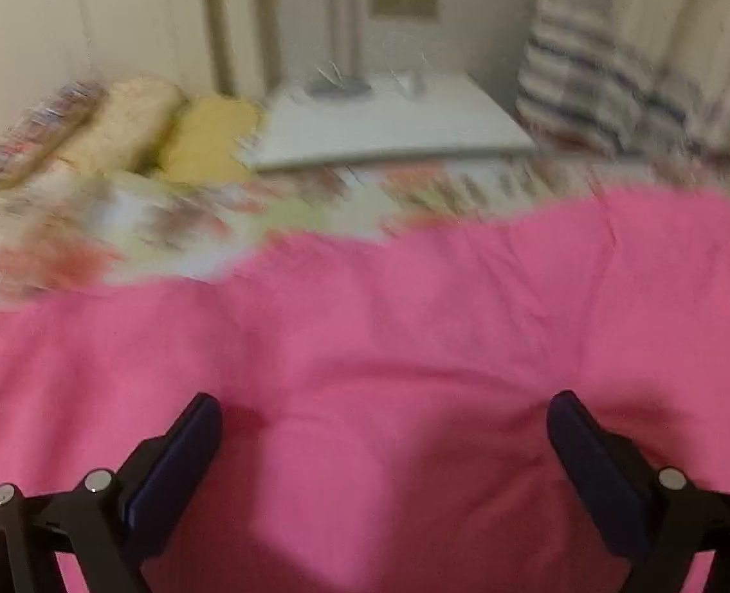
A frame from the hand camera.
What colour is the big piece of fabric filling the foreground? Bright pink
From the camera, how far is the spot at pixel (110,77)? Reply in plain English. Its depth is about 755 millimetres.
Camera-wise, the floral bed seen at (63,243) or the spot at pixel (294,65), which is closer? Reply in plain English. The floral bed seen at (63,243) is closest.
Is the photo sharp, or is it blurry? Blurry, especially in the background
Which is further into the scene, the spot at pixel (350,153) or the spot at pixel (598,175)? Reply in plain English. Probably the spot at pixel (350,153).
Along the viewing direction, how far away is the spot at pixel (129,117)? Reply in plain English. 660 millimetres, roughly.
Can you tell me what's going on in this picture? A gripper's two dark fingers are over a rumpled pink cloth on a floral-patterned surface, with a white table and some cushions or bundled fabrics behind it.
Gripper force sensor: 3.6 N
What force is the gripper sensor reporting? 3.6 N
